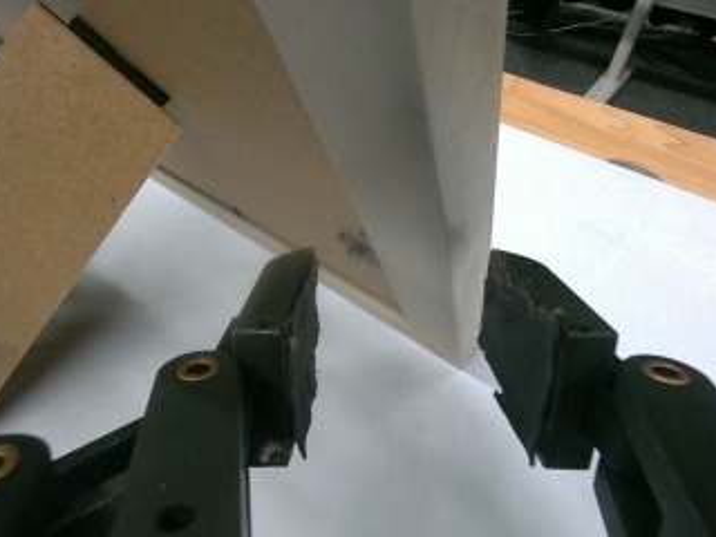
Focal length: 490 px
Q: the depth at the spot at (679,468)?
a) 8 cm
b) 5 cm
c) 3 cm
A: b
Q: How far away does the spot at (341,468) sit from the point where this was shot?
a) 8 cm
b) 12 cm
c) 18 cm
A: c
Q: How far is the spot at (551,448) from where the picture was taken?
a) 11 cm
b) 5 cm
c) 8 cm
d) 4 cm
A: c
Q: I need to know if the spot at (421,509) is closer than 30 cm to the camera.
a) No
b) Yes
A: b
